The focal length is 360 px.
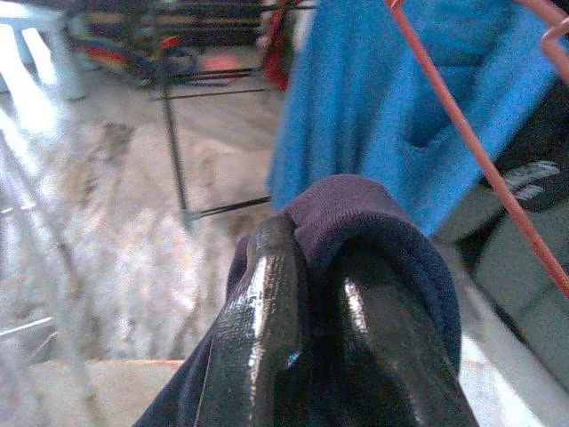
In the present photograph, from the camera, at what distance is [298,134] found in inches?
27.17

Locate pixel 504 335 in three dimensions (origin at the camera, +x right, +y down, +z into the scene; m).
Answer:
(0.580, 0.329, 0.962)

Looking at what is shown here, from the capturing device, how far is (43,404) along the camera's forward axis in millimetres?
675

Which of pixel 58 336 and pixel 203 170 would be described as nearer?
pixel 58 336

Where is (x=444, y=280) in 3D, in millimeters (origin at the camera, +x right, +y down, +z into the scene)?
(31, 13, 70)

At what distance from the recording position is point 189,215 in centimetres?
99.3

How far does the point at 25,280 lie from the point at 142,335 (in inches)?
12.17

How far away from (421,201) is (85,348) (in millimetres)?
738

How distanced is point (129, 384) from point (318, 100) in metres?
0.659

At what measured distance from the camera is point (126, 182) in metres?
1.073

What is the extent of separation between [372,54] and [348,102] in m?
0.085

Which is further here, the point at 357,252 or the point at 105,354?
the point at 105,354

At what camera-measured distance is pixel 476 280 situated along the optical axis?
102.5 centimetres

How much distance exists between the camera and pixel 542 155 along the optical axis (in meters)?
0.599

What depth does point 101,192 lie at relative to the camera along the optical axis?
1.031 metres

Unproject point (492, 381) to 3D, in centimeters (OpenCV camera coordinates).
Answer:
(49.4, 40.7, 86.9)

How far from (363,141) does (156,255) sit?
0.611 metres

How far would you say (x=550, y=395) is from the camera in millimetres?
876

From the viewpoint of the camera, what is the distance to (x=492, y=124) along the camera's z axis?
51.7cm

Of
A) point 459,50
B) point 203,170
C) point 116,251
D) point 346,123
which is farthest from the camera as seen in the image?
point 203,170

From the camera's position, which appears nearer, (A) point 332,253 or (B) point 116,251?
(A) point 332,253

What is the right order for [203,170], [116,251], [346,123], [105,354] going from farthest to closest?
[203,170]
[116,251]
[105,354]
[346,123]

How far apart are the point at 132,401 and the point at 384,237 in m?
0.800
